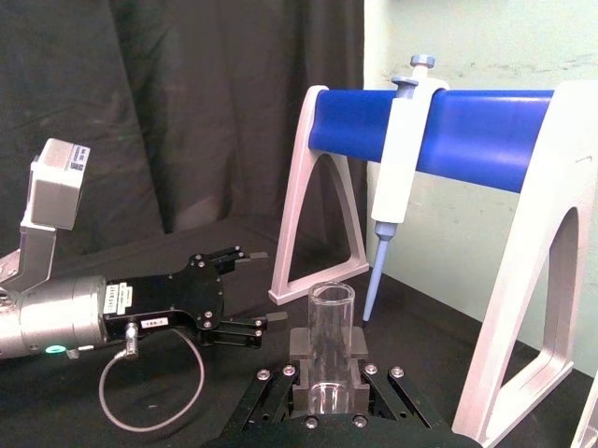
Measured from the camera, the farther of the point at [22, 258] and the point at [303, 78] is the point at [303, 78].
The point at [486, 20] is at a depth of 24.3 in.
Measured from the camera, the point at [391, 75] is 31.5 in away.
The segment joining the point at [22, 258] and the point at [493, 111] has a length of 13.4 in.
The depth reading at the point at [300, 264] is 24.0 in.
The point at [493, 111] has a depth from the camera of 10.5 in.
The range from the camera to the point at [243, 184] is 31.6 in.
